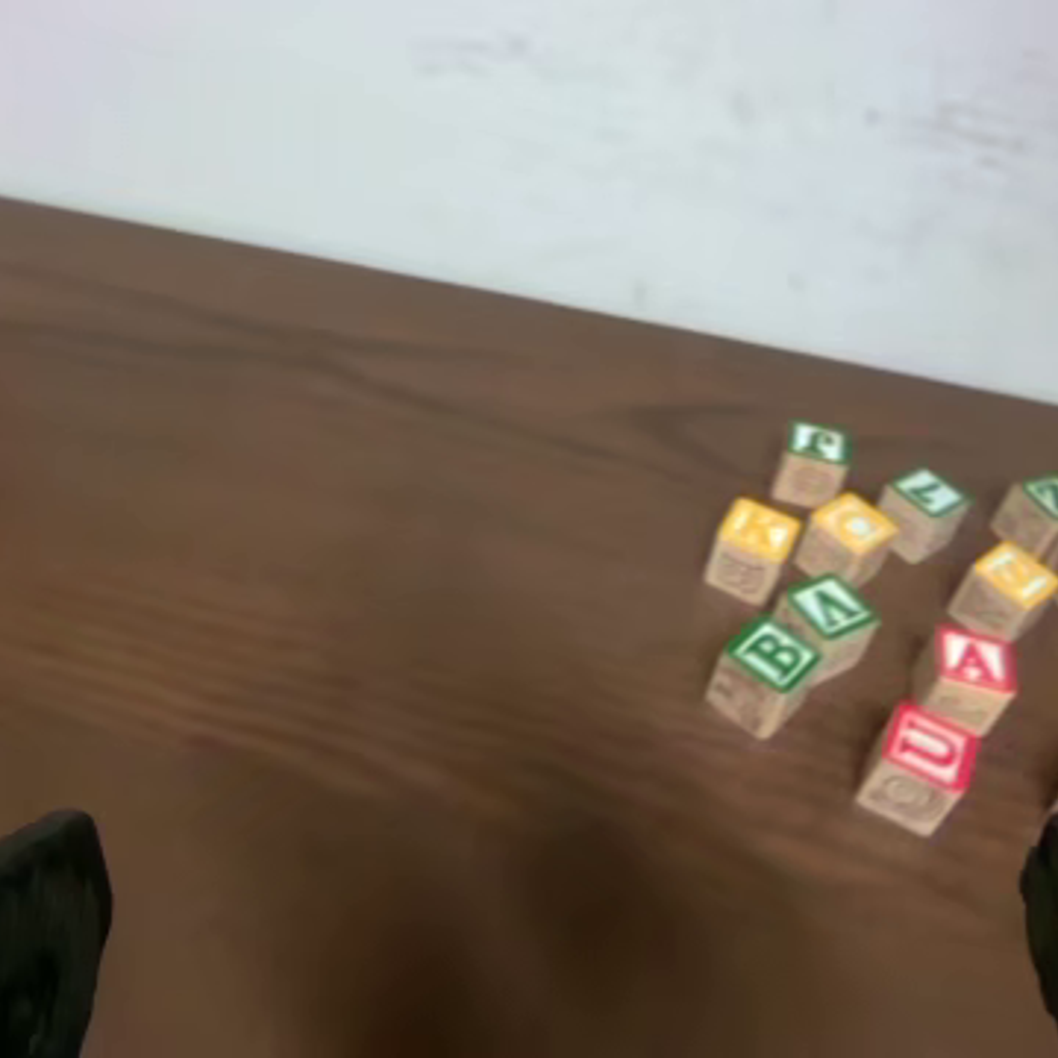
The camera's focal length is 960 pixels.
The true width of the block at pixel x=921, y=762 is 33mm.
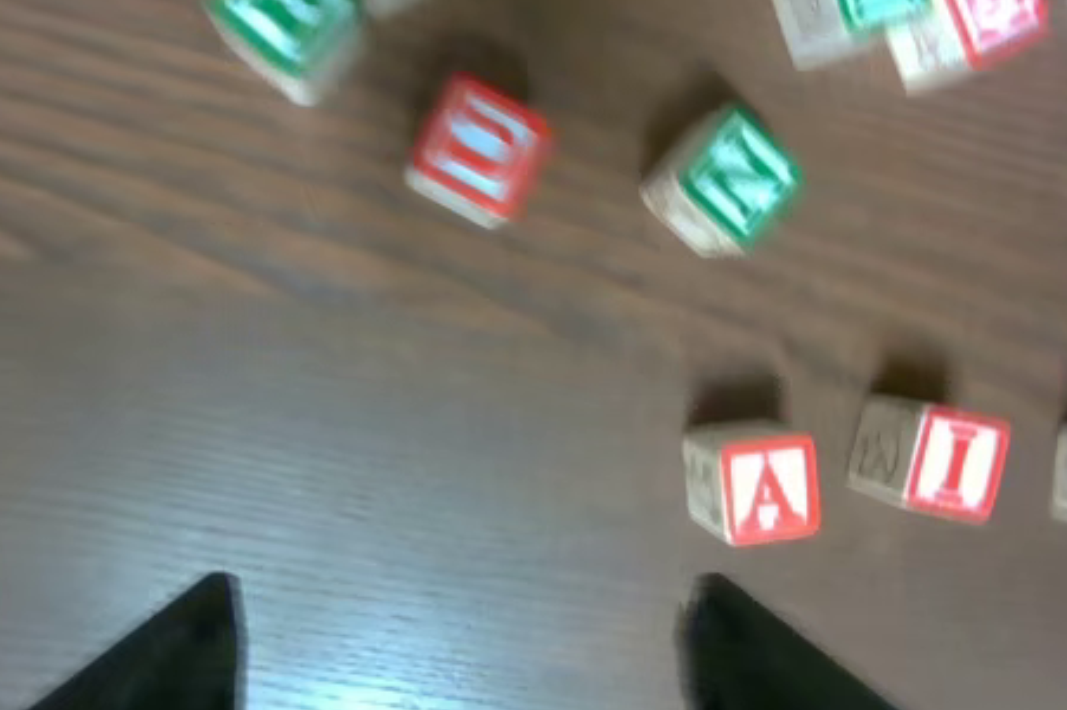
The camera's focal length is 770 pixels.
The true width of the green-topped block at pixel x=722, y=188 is 39mm.
